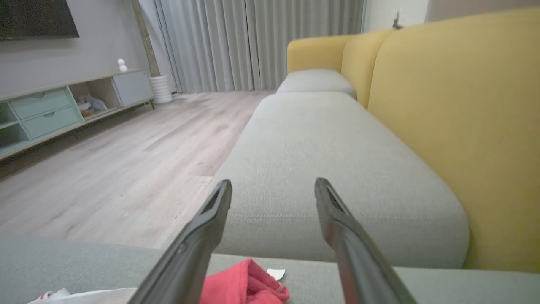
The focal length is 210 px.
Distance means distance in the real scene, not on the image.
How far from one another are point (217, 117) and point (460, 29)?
196.5 centimetres

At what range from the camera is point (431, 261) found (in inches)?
15.37

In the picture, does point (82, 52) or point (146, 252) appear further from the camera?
point (82, 52)

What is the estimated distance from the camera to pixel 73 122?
171.9 centimetres

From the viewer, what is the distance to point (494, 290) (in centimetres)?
23.1

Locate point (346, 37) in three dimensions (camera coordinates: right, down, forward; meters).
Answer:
(0.800, -1.380, 2.144)

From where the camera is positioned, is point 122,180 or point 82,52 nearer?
point 122,180

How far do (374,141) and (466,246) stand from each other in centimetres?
32.4

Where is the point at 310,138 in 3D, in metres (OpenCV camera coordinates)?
(0.122, -0.094, 0.631)

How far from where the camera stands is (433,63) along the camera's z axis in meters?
0.588

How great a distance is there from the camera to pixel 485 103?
39.4 centimetres

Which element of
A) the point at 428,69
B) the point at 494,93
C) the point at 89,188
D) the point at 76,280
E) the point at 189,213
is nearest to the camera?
the point at 76,280

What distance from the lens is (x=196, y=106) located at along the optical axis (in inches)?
105.12

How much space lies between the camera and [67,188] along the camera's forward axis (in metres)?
1.173

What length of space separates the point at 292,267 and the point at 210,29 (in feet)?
11.962

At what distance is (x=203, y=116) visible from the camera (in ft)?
7.318

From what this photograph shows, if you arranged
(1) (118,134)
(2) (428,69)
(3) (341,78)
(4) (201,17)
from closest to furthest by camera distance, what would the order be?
(2) (428,69) < (3) (341,78) < (1) (118,134) < (4) (201,17)

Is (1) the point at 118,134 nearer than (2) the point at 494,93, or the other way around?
(2) the point at 494,93

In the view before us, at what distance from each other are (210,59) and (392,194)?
3539 millimetres

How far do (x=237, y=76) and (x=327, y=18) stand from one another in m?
1.517

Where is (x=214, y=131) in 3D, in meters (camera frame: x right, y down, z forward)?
(-0.495, -0.335, 1.827)

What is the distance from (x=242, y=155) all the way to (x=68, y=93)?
202.4 cm

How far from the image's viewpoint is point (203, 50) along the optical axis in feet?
10.440
